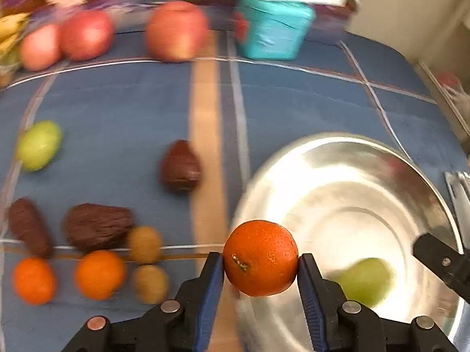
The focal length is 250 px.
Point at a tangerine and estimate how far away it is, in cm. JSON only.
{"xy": [261, 252], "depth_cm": 11.2}
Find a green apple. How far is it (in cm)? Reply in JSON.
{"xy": [367, 280], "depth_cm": 16.0}
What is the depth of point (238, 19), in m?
0.269
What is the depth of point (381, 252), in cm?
21.2
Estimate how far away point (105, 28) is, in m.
0.221
